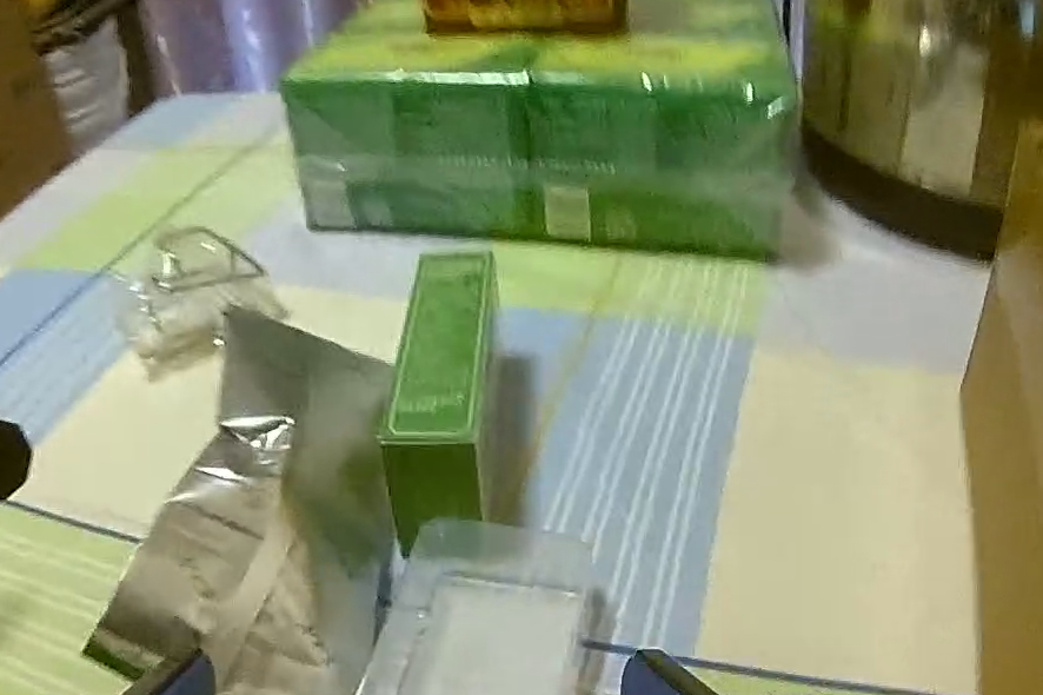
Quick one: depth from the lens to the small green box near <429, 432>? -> 27.1 centimetres
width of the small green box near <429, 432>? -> 3.1 centimetres
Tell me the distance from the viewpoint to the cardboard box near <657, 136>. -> 39.0 centimetres
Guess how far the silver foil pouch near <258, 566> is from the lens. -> 25.1 centimetres
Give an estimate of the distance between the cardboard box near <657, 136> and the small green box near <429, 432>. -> 21.7 centimetres
